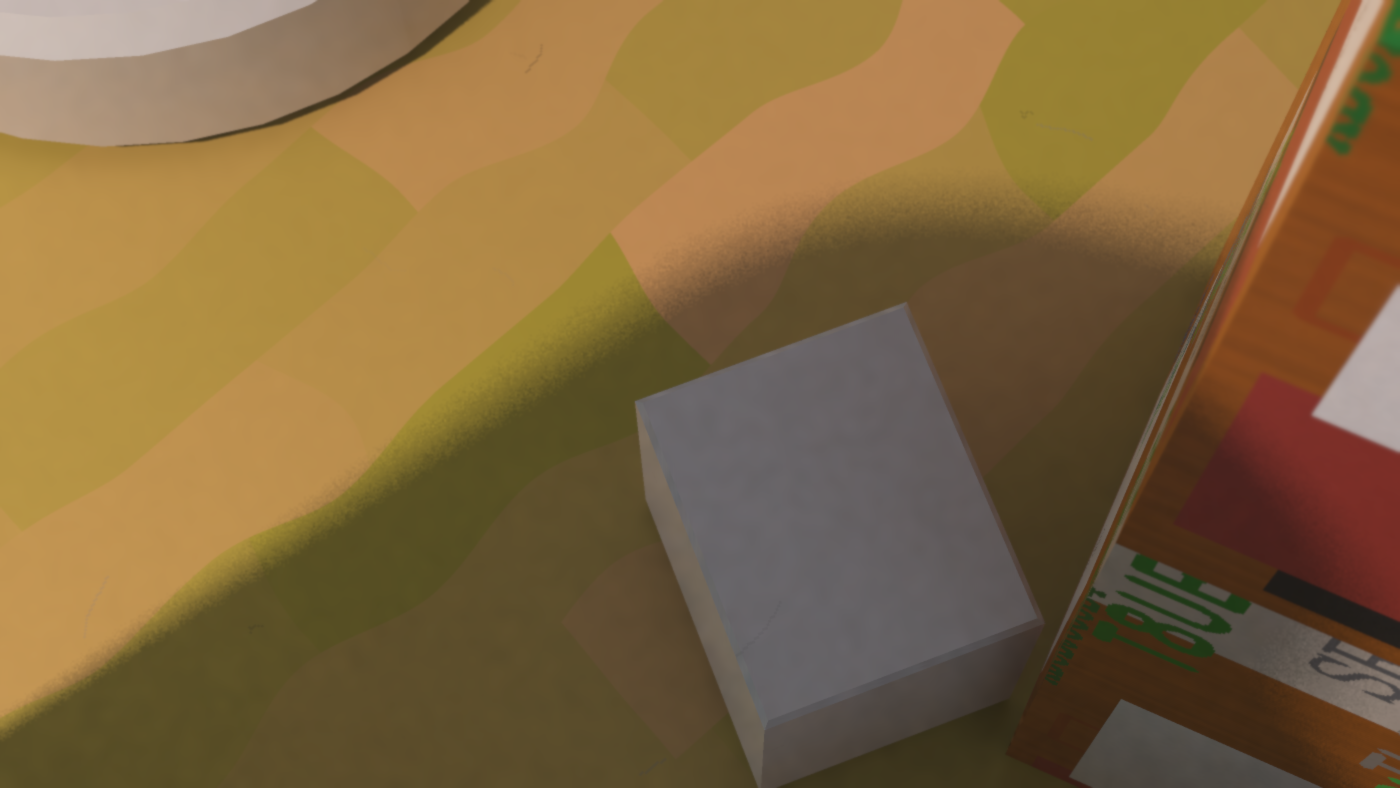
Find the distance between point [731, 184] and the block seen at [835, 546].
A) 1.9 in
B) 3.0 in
B) 3.0 in
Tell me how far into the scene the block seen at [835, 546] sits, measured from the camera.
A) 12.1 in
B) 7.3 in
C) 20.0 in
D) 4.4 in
A) 12.1 in
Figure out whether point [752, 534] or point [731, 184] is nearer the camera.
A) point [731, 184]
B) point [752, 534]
B) point [752, 534]
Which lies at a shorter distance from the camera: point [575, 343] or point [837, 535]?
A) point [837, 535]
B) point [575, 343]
A) point [837, 535]
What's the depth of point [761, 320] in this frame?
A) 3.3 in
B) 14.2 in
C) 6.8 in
B) 14.2 in
